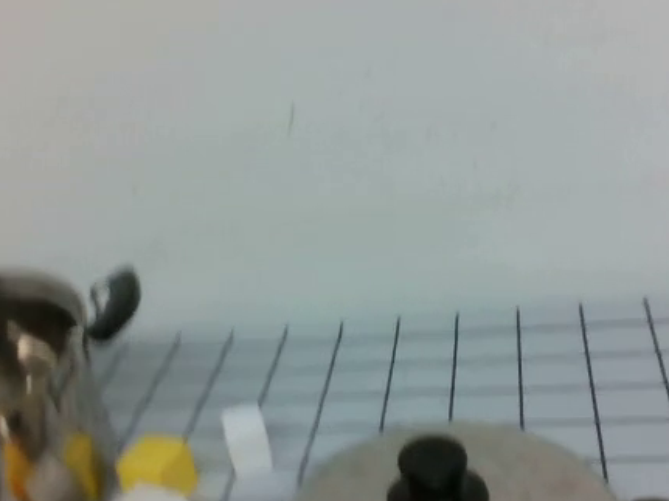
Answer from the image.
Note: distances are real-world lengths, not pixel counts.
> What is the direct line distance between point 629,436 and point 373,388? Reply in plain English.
That's roughly 18.8 cm.
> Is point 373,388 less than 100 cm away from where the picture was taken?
Yes.
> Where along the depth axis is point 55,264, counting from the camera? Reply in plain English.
The camera is 83.4 cm from point 55,264.
